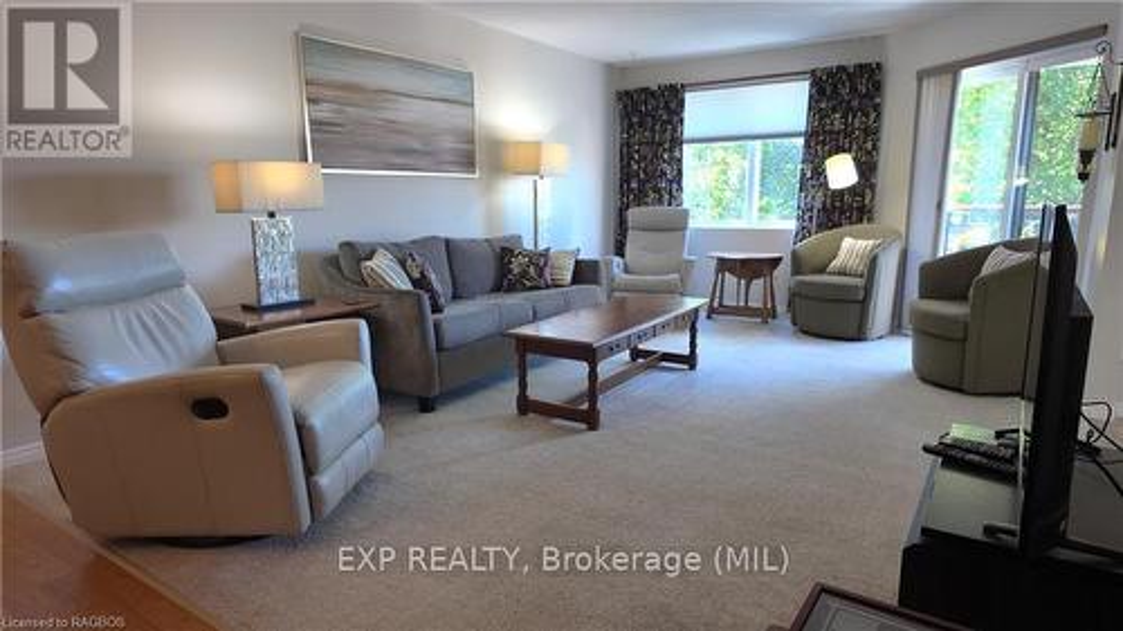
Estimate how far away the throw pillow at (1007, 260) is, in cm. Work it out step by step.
Opposite edges: (978, 274), (1036, 254)
Actual size across the line of sight ≈ 34.7 cm
Size in pixels = √((1036 - 978)² + (274 - 254)²) = 61 px
Focal length ≈ 660 px
Depth = focal length × actual size / size in pixels = 660 × 34.7 / 61 = 375.4 cm
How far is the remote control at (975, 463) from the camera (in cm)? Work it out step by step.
Opposite edges: (922, 447), (1017, 473)
Actual size across the line of sight ≈ 22.8 cm
Size in pixels = √((1017 - 922)² + (473 - 447)²) = 98 px
Depth = focal length × actual size / size in pixels = 660 × 22.8 / 98 = 153.6 cm
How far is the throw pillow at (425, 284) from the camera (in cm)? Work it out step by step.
Opposite edges: (404, 252), (444, 309)
Actual size across the line of sight ≈ 39.8 cm
Size in pixels = √((444 - 404)² + (309 - 252)²) = 70 px
Depth = focal length × actual size / size in pixels = 660 × 39.8 / 70 = 375.3 cm
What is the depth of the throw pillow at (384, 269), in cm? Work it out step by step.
Opposite edges: (361, 261), (413, 289)
Actual size across the line of sight ≈ 31.8 cm
Size in pixels = √((413 - 361)² + (289 - 261)²) = 59 px
Depth = focal length × actual size / size in pixels = 660 × 31.8 / 59 = 355.7 cm
